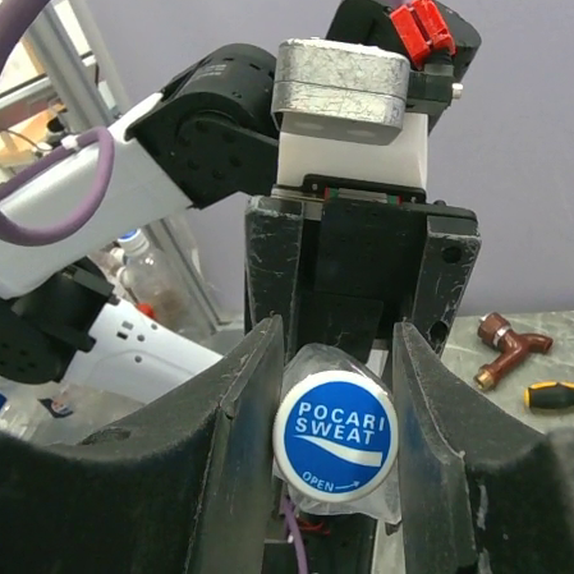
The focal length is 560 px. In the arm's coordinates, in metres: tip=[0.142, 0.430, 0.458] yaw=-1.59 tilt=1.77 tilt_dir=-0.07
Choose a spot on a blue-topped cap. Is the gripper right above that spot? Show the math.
Blue-topped cap: pixel (336, 426)
Going straight down, the gripper lands: below the image
Gap right in the image ≈ 0.002 m
Gap up in the image ≈ -0.034 m (measured parallel to the ground, though from here the point appears above the landing spot)
Image right, in the arm's axes = (cos(yaw), sin(yaw)) = (cos(-1.59), sin(-1.59)) = (-0.019, -1.000)
Image up, in the arm's axes = (-sin(yaw), cos(yaw)) = (1.000, -0.019)
Move = gap right × image right + gap up × image up = 0.002 × (-0.019, -1.000) + (-0.034) × (1.000, -0.019) = (-0.034, -0.001) m
Goal = tip + move = (0.142, 0.430) + (-0.034, -0.001) = (0.108, 0.429) m
Length of the move = √((-0.034)² + (-0.001)²) = 0.034 m
Lined up (within 0.02 m)? 0.034 ≥ 0.02, so no
